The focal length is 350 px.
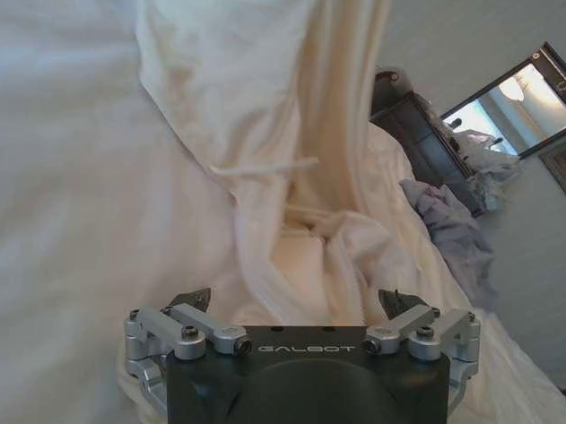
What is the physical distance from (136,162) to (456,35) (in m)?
3.791

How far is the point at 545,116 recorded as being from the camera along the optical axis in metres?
2.907

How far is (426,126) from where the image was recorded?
2.911m

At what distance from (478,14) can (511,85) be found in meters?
0.724

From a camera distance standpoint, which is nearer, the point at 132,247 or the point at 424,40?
the point at 132,247

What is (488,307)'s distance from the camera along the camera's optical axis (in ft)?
4.009

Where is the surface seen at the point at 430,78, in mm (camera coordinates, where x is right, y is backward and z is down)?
(1390, -3333, -1265)

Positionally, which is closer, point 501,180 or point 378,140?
point 378,140

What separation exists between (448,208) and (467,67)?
280.2cm

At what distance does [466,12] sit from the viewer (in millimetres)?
3184

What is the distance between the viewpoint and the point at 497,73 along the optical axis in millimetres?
3082

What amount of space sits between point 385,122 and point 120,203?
10.267 feet

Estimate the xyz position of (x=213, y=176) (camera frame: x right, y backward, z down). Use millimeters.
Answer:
(-54, -268, -27)

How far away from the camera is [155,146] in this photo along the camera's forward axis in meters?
0.240

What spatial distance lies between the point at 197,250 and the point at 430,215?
91.2 cm

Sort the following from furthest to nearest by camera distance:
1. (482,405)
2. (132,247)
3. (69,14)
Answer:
1. (482,405)
2. (69,14)
3. (132,247)

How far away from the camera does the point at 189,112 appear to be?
10.76 inches

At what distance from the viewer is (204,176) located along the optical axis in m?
0.265

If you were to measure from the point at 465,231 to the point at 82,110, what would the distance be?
1008mm

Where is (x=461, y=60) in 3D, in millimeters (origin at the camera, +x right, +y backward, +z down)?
(1626, -3210, -1383)

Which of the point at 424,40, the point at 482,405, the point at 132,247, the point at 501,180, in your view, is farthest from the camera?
the point at 424,40

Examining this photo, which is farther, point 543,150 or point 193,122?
point 543,150

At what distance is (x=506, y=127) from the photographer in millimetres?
3035
